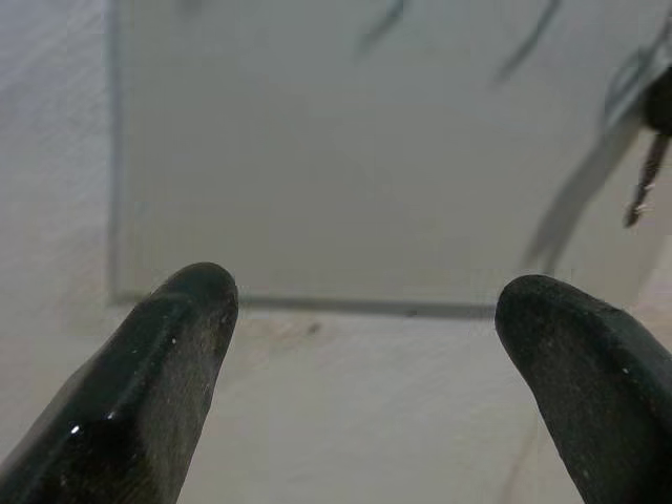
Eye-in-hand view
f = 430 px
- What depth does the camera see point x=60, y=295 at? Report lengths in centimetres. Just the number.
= 18.6
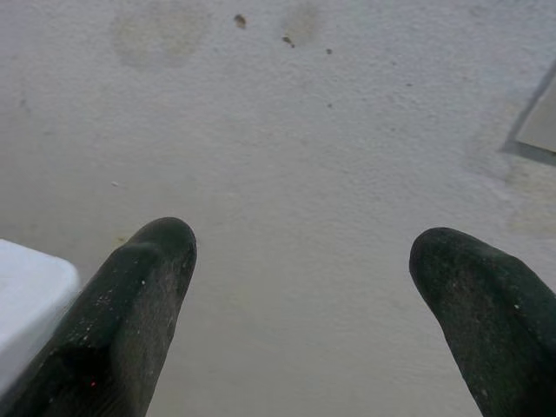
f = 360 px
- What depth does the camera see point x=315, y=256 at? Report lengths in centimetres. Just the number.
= 28.2
